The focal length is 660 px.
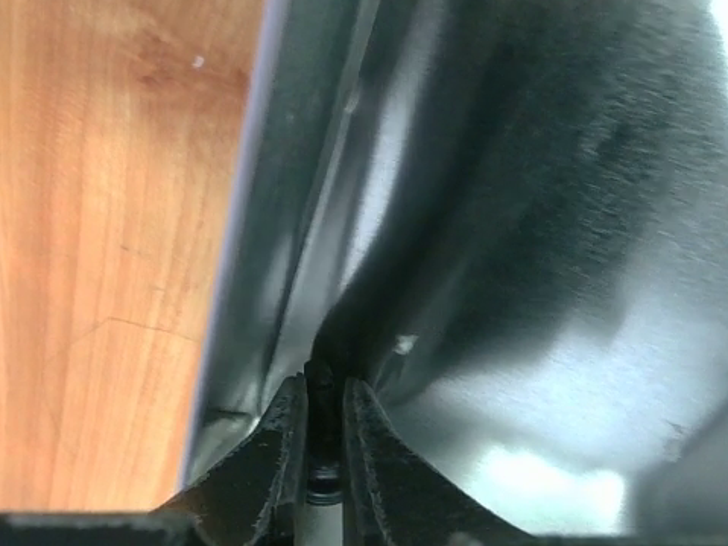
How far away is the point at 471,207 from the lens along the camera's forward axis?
123 mm

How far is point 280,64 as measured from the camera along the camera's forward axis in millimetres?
110

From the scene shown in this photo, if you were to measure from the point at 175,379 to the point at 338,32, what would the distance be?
0.102m

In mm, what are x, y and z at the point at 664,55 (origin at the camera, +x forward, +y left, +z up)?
(101, -44, 32)

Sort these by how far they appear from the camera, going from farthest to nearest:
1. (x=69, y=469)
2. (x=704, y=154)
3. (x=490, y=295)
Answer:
(x=69, y=469)
(x=490, y=295)
(x=704, y=154)

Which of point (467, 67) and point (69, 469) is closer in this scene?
point (467, 67)

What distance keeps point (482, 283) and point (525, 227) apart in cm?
1.5

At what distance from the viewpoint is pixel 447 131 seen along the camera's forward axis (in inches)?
4.61

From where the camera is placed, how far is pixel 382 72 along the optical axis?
0.115 meters

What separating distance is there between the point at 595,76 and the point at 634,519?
0.104 m

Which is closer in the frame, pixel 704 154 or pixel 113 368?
pixel 704 154

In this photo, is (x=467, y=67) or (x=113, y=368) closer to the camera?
(x=467, y=67)

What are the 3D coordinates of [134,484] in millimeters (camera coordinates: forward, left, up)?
(207, 75, -69)

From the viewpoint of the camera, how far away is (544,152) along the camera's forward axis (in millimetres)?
114

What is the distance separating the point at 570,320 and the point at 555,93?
0.148 feet

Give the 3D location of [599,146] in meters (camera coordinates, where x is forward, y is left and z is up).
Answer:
(0.111, -0.039, 0.021)

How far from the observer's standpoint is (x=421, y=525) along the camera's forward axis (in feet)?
0.236

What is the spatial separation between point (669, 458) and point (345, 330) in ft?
0.246

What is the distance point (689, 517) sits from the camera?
148 mm

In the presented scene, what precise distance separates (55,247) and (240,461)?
0.094m

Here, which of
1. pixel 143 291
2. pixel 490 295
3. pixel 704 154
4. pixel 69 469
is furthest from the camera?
pixel 69 469

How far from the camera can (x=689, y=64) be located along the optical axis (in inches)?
3.95

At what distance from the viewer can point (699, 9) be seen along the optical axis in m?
0.096
